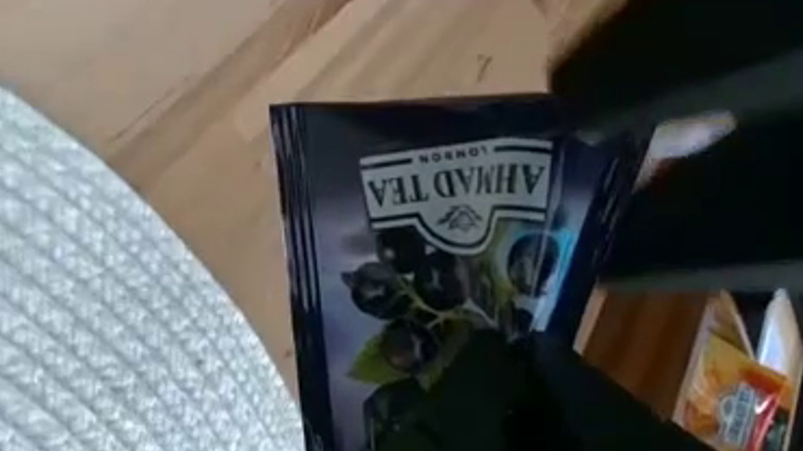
From fingertips to the printed name at (456, 183), what's the distance?
Answer:
about 2.9 cm
Is the black tea packet at (424, 237) less than 6 cm away from the gripper tips or not?
Answer:
yes
